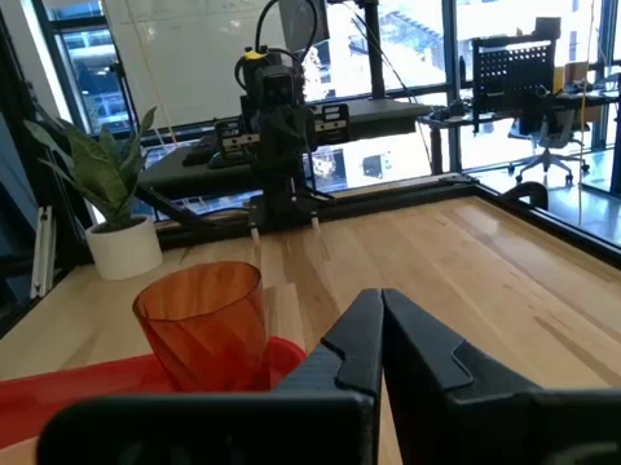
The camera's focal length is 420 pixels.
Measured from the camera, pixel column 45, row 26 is 3067 mm away.
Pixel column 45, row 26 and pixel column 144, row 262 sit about 3225 mm from each other.
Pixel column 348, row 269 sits 571 mm from the camera.
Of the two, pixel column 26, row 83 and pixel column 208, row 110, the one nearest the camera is pixel column 26, row 83.
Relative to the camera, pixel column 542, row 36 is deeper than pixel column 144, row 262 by 1481 mm.
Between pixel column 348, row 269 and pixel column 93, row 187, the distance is 388 mm.
